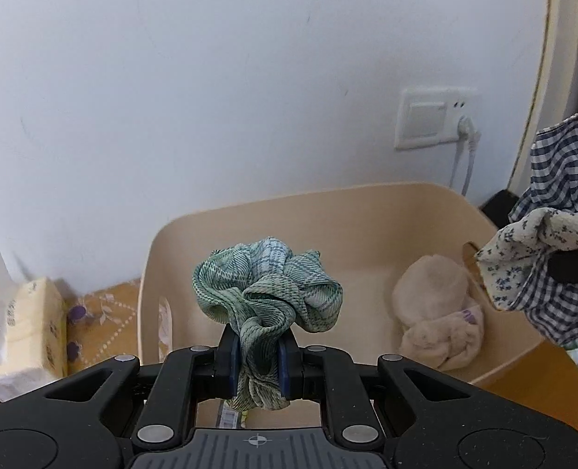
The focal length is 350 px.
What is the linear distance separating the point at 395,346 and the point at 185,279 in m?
0.21

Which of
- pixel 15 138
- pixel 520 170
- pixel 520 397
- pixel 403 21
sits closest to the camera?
pixel 15 138

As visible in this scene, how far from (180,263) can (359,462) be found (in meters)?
0.28

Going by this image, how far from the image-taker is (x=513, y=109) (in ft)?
1.73

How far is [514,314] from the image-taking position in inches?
9.81

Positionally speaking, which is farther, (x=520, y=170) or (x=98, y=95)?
(x=520, y=170)

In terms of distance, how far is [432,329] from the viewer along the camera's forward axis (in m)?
0.28

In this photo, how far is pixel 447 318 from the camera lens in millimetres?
282

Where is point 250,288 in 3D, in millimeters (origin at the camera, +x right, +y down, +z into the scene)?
(-15, 21, 135)

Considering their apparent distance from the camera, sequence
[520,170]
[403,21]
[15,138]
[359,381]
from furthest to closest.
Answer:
[520,170]
[403,21]
[15,138]
[359,381]

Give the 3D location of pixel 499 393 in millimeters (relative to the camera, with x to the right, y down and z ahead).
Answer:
(215, 154, 274)

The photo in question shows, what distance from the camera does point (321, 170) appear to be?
0.42 metres

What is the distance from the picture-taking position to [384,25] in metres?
0.33

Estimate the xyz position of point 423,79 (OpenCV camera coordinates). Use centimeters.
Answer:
(18.0, -20.4, 40.4)

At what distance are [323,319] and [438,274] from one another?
207 mm

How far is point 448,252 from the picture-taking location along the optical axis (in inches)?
13.29

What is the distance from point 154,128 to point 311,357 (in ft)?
0.91

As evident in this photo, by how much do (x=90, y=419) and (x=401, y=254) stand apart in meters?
0.36

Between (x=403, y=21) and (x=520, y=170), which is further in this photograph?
(x=520, y=170)

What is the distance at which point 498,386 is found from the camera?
0.28m

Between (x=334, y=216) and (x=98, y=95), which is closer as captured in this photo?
(x=98, y=95)

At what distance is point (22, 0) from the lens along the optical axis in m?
0.17

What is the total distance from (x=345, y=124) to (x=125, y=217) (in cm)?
27.1
